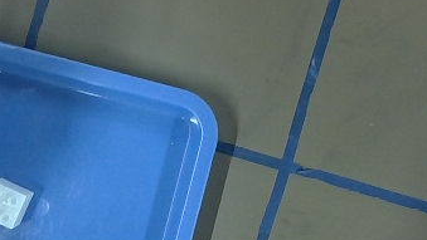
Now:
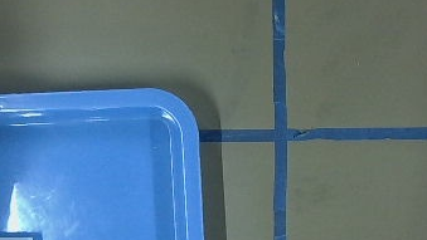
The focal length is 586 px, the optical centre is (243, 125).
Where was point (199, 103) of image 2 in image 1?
[223, 117]
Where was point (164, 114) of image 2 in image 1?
[191, 117]
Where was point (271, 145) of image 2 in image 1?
[274, 172]
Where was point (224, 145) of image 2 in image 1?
[234, 159]
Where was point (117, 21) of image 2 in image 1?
[174, 24]
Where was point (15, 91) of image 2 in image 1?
[65, 56]
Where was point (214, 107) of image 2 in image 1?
[235, 124]
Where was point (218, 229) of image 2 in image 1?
[205, 232]
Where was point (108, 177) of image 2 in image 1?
[123, 157]
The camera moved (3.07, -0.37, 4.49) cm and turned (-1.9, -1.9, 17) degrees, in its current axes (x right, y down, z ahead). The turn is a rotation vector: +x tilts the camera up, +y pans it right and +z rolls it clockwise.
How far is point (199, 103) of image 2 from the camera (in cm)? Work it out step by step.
Match in image 1: (223, 117)
Lens distortion: small
Corrected for the turn = (223, 117) rotated by (1.9, 1.9, -17) degrees = (238, 101)
Disparity in x = 238 - 199 = 39 px
Pixels from centre = 238 - 243 = -5 px
Depth = (focal length * move right - pixels from centre * move ahead) / disparity = (586 * 3.07 - (-5) * 4.49) / 39 = (1799.02 - (-22.45)) / 39 = 1821.47 / 39 = 46.7 cm
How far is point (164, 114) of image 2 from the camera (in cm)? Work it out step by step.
Match in image 1: (191, 117)
Lens distortion: small
Corrected for the turn = (191, 117) rotated by (1.9, 1.9, -17) degrees = (207, 111)
Disparity in x = 207 - 164 = 43 px
Pixels from centre = 207 - 243 = -36 px
Depth = (focal length * move right - pixels from centre * move ahead) / disparity = (586 * 3.07 - (-36) * 4.49) / 43 = (1799.02 - (-161.64)) / 43 = 1960.66 / 43 = 45.6 cm
